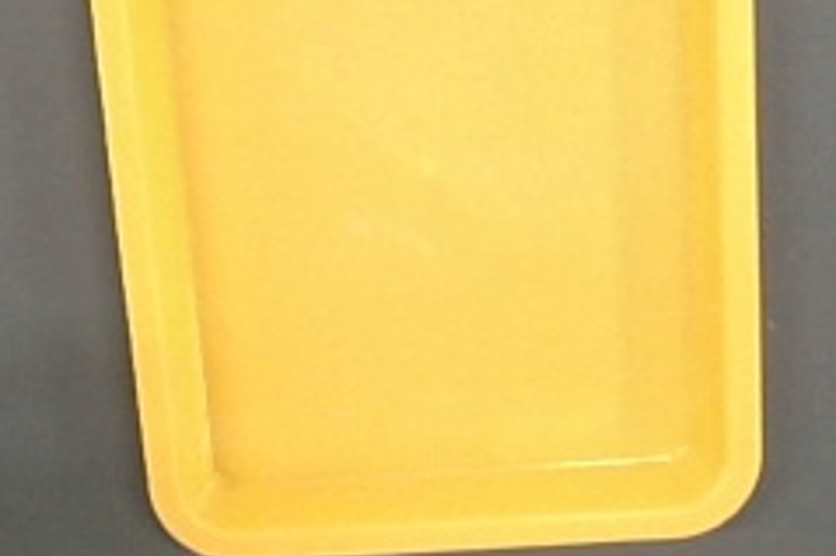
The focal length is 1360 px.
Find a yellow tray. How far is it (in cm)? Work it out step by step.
Pixel: (421, 8)
Endpoints: (112, 171), (754, 133)
Apparent size = √((754 - 112)² + (171 - 133)²) = 643 px
Actual size ≈ 26.4 cm
Distance from the camera = focal length · actual size / apparent size = 1360 · 26.4 / 643 = 55.8 cm
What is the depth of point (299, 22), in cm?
57.5
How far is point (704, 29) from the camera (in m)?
0.551
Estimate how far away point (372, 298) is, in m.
0.597
